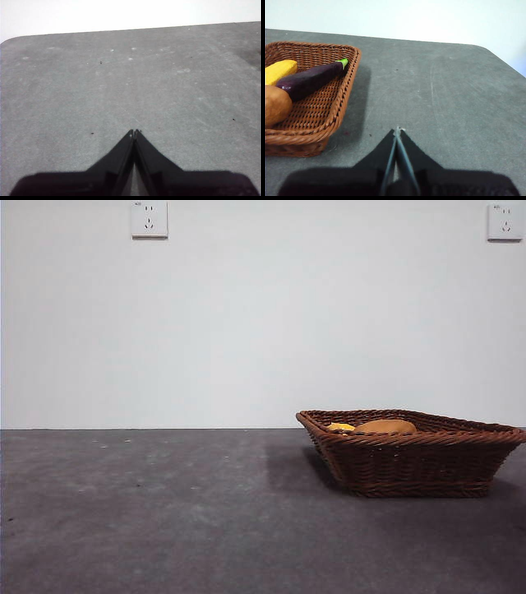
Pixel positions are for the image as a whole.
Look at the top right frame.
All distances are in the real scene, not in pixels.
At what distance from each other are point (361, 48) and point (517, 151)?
49.1cm

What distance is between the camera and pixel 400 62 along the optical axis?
0.531m

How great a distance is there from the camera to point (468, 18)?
2.233 ft

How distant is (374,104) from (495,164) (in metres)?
0.218

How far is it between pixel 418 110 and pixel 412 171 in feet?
0.895

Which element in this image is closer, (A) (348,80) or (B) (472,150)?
(B) (472,150)

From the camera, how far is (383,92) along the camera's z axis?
388 mm

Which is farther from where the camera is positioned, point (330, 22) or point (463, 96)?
point (330, 22)

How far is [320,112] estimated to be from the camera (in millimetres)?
306

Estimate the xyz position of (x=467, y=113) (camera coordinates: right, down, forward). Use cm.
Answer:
(13.3, 3.1, 35.6)

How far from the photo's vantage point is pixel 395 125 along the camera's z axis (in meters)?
0.307

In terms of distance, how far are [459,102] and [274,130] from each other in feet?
1.054

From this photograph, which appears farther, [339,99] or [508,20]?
[508,20]

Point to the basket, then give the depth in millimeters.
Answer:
(342, 94), 273 millimeters

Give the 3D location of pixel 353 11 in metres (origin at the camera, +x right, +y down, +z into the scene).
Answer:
(-0.159, -0.300, 0.645)

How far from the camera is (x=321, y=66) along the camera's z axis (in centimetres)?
35.8

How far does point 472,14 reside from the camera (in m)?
0.672

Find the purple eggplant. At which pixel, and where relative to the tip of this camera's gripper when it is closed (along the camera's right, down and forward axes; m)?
[309, 79], offset (-0.150, -0.056, 0.178)

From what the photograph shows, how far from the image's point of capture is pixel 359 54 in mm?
390

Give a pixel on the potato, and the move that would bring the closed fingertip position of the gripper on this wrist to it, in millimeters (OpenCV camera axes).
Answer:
(276,105), offset (-155, -15, 102)
